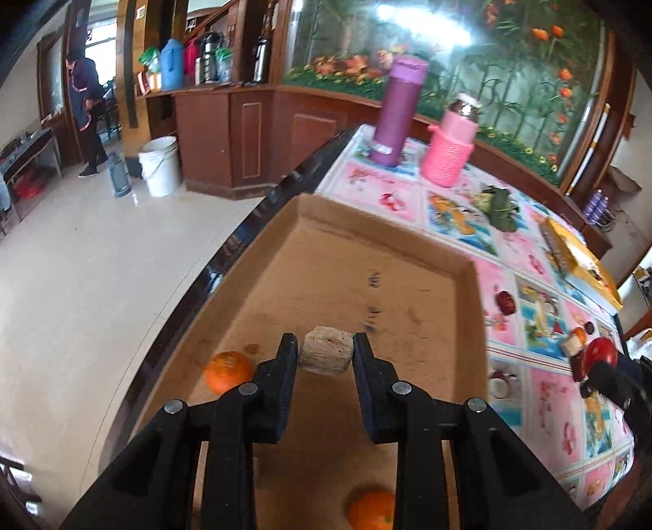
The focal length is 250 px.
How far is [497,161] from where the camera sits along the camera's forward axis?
994mm

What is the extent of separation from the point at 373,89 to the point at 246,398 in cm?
138.9

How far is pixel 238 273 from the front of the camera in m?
0.184

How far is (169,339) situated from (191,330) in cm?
6.4

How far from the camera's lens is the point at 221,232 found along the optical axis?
130.6cm

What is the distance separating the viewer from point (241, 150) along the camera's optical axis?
1.276 meters

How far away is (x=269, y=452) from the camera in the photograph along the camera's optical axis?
129 millimetres

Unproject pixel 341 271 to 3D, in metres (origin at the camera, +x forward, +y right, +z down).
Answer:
(0.240, 0.016, -0.003)

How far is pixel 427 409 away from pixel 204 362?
0.151 meters

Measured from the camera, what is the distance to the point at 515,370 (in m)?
0.195

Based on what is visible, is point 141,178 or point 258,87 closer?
point 258,87

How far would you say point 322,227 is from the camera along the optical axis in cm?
27.3

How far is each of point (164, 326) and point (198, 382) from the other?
0.232ft

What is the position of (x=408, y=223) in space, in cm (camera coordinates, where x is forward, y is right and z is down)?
(32.0, 11.3, -6.8)

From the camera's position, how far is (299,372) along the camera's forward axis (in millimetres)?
170

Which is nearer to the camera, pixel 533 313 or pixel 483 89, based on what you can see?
pixel 533 313

